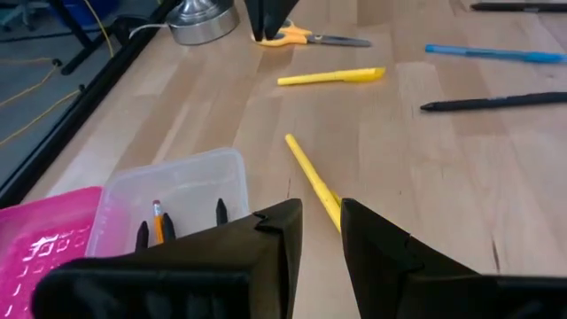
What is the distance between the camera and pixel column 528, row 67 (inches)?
It's about 13.0 inches away.
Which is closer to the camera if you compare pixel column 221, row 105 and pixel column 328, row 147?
That's pixel column 328, row 147.
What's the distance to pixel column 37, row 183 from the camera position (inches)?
Depth: 13.5 inches.
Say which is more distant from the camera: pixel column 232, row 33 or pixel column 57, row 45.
Pixel column 57, row 45.
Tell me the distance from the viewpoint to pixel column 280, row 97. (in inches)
Estimated at 14.6 inches.
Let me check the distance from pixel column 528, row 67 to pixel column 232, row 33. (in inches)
Approximately 17.0 inches.
